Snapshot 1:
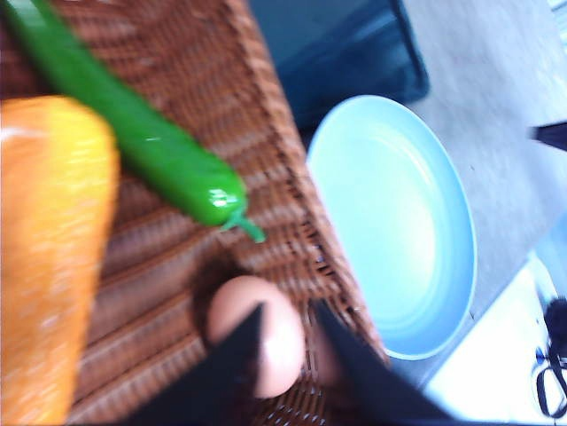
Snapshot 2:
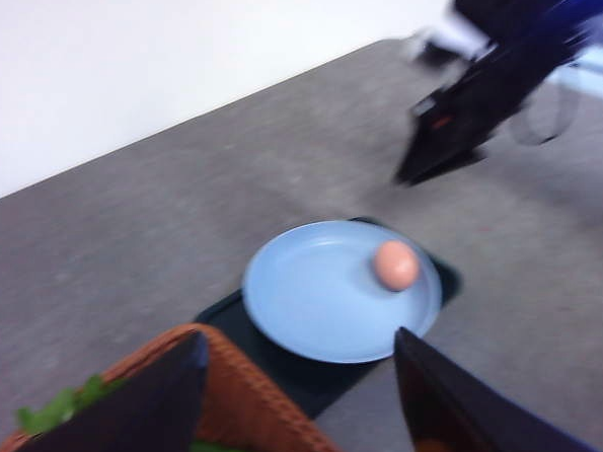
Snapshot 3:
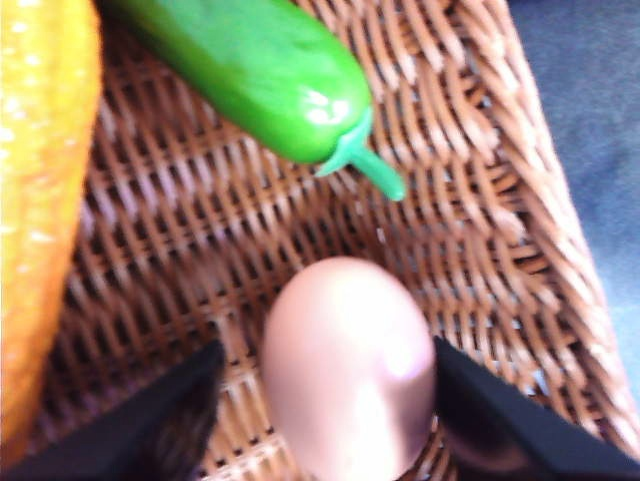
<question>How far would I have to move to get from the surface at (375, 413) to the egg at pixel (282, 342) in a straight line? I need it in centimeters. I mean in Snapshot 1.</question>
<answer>12.6 centimetres.</answer>
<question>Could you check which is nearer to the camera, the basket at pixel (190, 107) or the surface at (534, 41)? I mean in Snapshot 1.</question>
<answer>The basket at pixel (190, 107).</answer>
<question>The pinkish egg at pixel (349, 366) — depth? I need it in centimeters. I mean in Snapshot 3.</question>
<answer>9.7 centimetres.</answer>
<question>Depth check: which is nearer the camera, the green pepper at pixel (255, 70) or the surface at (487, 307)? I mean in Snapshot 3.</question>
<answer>The green pepper at pixel (255, 70).</answer>
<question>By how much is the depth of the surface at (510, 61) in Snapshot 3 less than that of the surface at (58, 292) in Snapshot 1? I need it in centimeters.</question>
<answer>3.1 centimetres.</answer>
